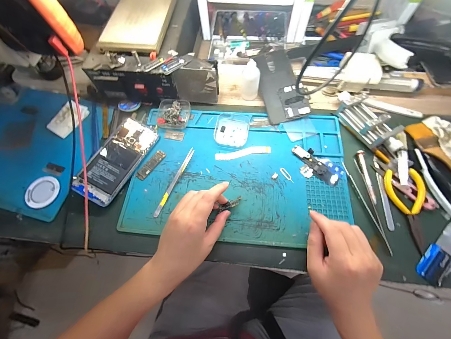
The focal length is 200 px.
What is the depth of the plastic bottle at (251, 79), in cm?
40.4
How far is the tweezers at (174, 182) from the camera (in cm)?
35.8
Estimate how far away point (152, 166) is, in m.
0.38
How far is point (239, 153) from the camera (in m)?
0.38
